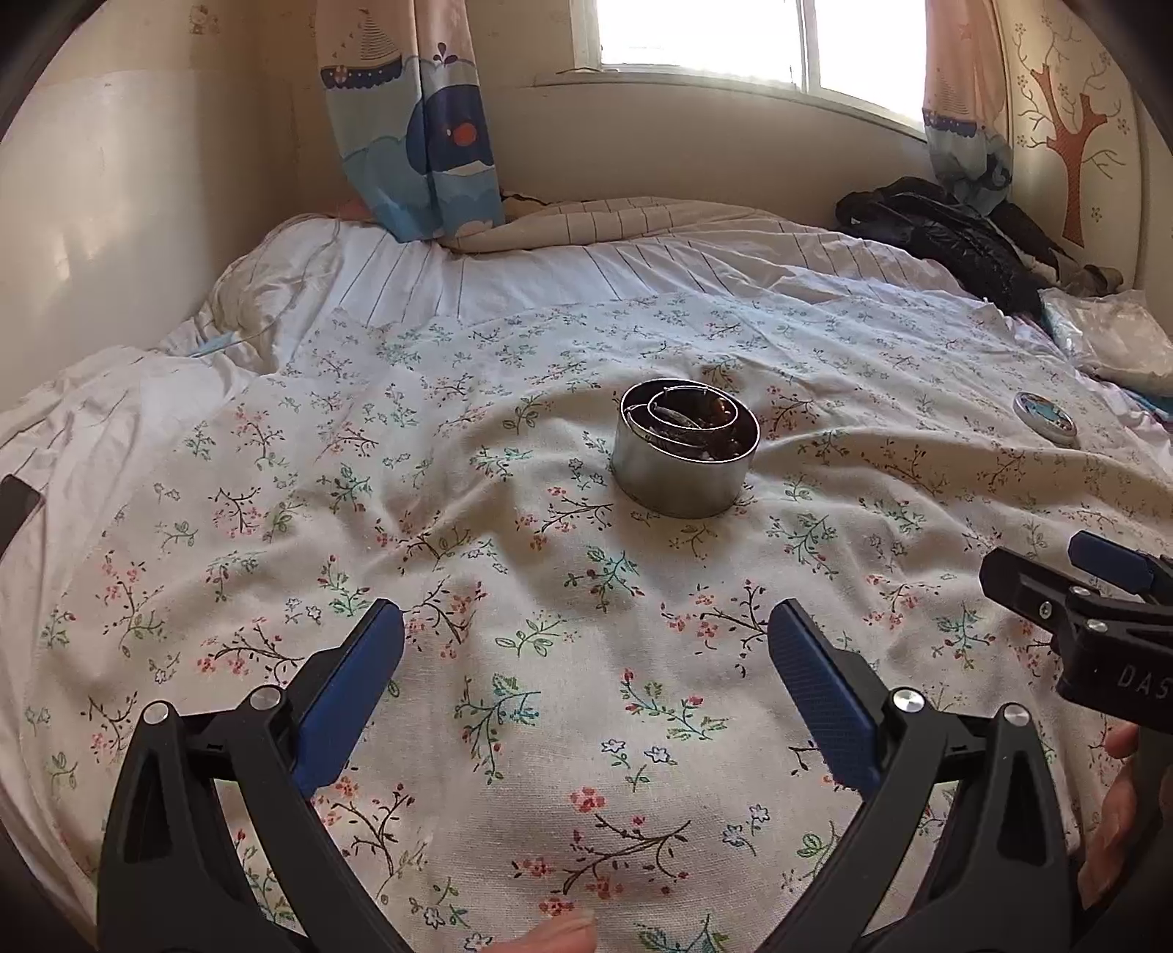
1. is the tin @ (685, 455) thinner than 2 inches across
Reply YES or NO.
NO
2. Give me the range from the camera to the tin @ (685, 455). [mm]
about 285 millimetres
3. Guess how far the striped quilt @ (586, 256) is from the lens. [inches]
about 30.4 inches
